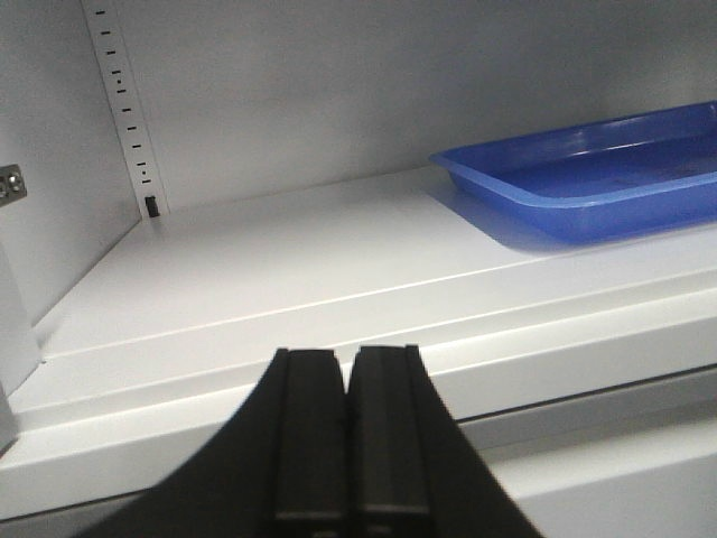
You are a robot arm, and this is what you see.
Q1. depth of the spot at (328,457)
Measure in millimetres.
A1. 82

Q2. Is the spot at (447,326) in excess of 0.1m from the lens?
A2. yes

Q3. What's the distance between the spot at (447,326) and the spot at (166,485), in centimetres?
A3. 20.1

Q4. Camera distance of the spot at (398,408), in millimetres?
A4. 93

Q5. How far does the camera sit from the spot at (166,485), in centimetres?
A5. 7.1

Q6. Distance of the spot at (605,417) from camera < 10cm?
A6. no

